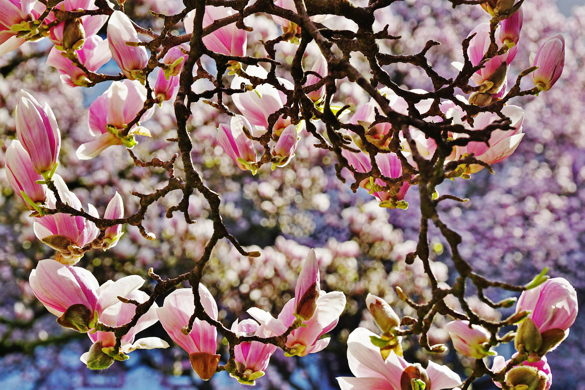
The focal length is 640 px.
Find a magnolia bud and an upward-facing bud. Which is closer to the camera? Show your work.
Magnolia bud: at (382, 313), depth: about 49.3 cm
Upward-facing bud: at (37, 132), depth: about 60.1 cm
Depths: 49.3 < 60.1
Closer: magnolia bud
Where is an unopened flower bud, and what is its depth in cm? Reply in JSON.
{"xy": [549, 62], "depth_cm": 68.7}
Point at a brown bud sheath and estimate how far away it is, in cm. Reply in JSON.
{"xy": [76, 318], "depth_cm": 59.3}
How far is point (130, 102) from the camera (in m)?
0.684
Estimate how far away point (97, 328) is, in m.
0.589
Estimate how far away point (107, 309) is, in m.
0.611
